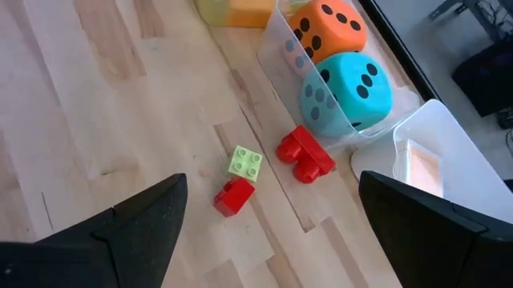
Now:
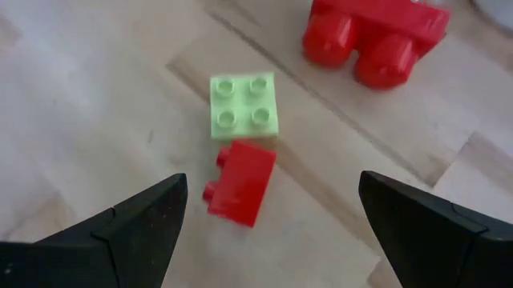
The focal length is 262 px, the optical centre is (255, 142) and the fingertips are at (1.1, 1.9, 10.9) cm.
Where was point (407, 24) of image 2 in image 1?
[319, 160]
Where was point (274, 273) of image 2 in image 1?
[228, 244]
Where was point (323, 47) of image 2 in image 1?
[285, 154]
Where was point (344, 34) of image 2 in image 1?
[296, 152]
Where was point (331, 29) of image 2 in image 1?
[291, 148]
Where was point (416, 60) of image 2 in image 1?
[318, 176]
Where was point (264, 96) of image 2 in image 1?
[256, 163]
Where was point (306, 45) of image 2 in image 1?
[278, 149]
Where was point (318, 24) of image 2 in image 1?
[287, 144]
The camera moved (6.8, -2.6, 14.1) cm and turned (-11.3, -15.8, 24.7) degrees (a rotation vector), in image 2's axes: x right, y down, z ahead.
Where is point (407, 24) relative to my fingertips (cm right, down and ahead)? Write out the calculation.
In image 1: (319, 160)
Lens distortion: small, but the parallax is too slight for a reliable depth
Depth by eye: about 12.2 cm
Right of the camera: about 7.2 cm
Down from the camera: about -5.6 cm
From the fingertips = (right, down, depth) - fingertips = (7.2, -5.6, 12.2) - (1.1, 1.9, 10.9) = (6.1, -7.5, 1.3) cm
Would closing now pinch that exact spot? no
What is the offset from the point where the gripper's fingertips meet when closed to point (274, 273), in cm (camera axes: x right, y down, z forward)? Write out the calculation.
In image 1: (228, 244)
Lens distortion: small
With the camera's turn undone = (228, 244) rotated by (11.3, 15.8, -24.7) degrees = (332, 178)
Disparity in y = 178 - 273 = -95 px
Pixels from centre = 178 - 142 = 36 px
Depth = (focal length * move down - pixels from centre * move ahead) / disparity = (262 * (-2.6) - 36 * 14.1) / (-95) = (-681.2 - 507.6) / (-95) = -1188.8 / (-95) = 12.5 cm
Right of the camera = (x - centre x) * depth / focal length = (274 - 255) * 12.5 / 262 = 0.9 cm
Down from the camera = (y - centre y) * depth / focal length = (273 - 142) * 12.5 / 262 = 6.2 cm
From the fingertips = (right, down, depth) - fingertips = (0.9, 6.2, 12.5) - (1.1, 1.9, 10.9) = (-0.2, 4.3, 1.6) cm
Would closing now pinch that exact spot? no
